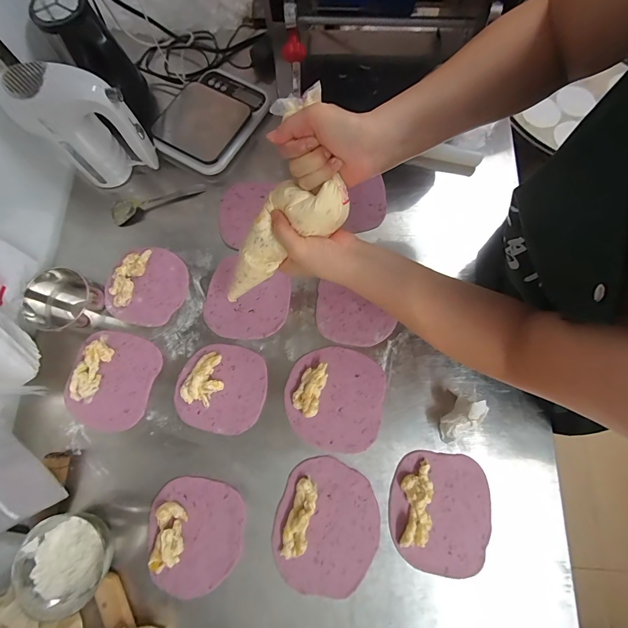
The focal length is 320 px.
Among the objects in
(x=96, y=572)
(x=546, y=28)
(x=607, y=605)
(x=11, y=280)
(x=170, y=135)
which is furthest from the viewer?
(x=607, y=605)

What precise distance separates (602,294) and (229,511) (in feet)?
1.58

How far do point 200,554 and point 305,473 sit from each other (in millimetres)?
173

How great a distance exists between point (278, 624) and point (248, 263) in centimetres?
47.9

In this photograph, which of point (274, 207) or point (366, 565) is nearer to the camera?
point (274, 207)

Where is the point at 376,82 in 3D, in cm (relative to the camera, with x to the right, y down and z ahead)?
(12.1, -44.6, 61.9)

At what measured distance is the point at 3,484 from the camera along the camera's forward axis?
378 millimetres

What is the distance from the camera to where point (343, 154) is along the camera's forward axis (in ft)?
1.06

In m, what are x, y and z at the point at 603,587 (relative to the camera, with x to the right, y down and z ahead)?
(1.018, 0.964, 1.133)

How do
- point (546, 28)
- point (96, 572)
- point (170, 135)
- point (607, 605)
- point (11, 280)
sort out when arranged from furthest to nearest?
point (607, 605)
point (170, 135)
point (11, 280)
point (96, 572)
point (546, 28)

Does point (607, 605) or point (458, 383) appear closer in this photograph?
point (458, 383)

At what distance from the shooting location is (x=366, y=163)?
1.086 feet

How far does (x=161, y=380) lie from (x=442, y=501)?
0.45 metres

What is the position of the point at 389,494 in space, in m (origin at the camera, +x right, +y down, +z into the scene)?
(0.107, 0.257, 0.456)

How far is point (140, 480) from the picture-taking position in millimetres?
514

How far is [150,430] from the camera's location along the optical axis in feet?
1.56

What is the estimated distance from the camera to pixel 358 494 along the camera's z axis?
452mm

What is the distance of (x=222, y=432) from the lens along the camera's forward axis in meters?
0.47

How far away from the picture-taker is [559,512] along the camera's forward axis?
0.44m

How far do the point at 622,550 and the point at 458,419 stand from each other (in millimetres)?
1436

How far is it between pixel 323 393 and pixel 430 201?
0.67 metres

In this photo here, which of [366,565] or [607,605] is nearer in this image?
[366,565]

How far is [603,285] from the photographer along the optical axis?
0.675ft
